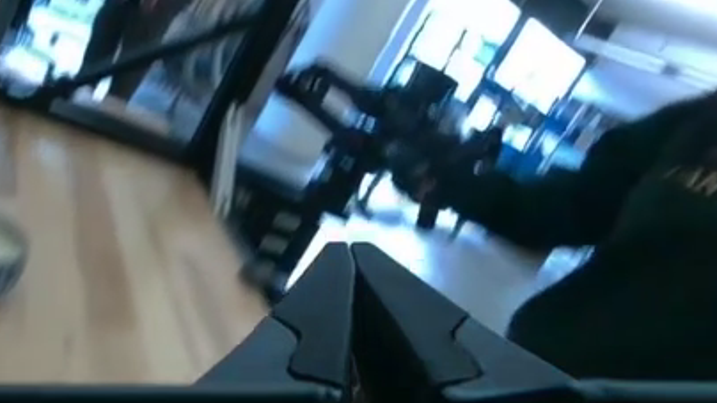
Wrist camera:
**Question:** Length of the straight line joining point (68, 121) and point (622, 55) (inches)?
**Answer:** 175.0 inches.

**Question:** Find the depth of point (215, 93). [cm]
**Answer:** 76.7 centimeters.

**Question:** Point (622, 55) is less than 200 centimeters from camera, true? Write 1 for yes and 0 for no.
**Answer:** 0

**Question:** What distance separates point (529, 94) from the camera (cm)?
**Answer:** 445.7 centimeters.

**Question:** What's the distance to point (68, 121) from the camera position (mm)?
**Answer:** 689 millimeters.

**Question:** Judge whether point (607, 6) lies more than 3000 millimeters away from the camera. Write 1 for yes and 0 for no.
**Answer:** 1

